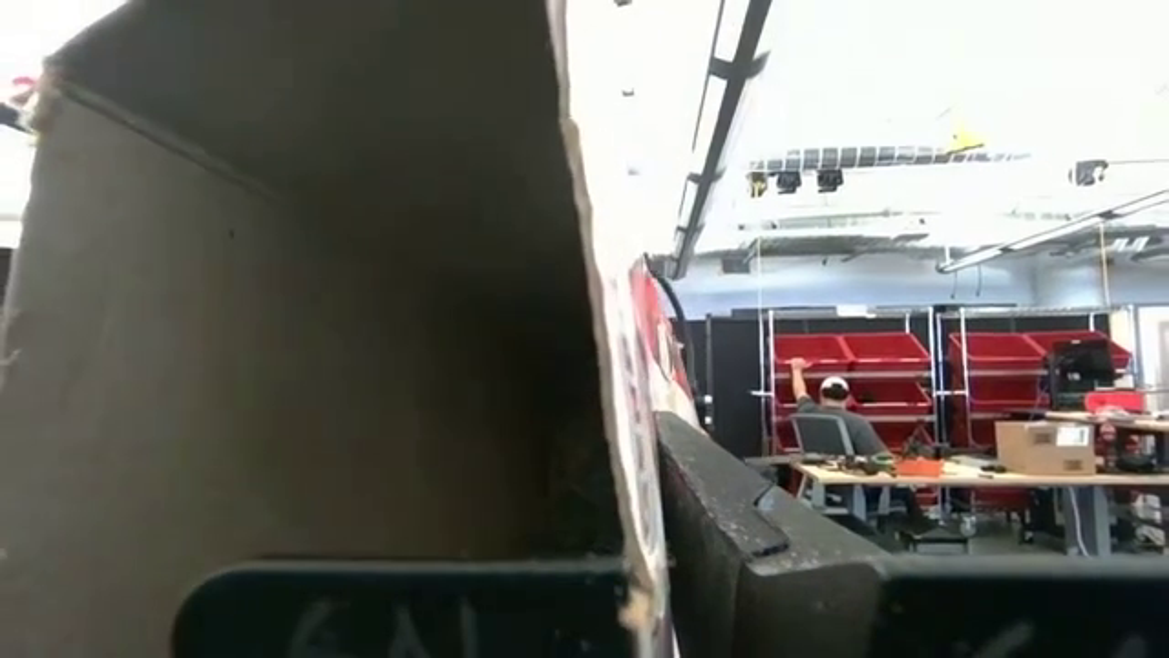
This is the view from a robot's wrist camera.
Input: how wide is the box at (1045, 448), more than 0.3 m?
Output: No
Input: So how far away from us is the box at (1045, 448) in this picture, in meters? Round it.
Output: 2.7
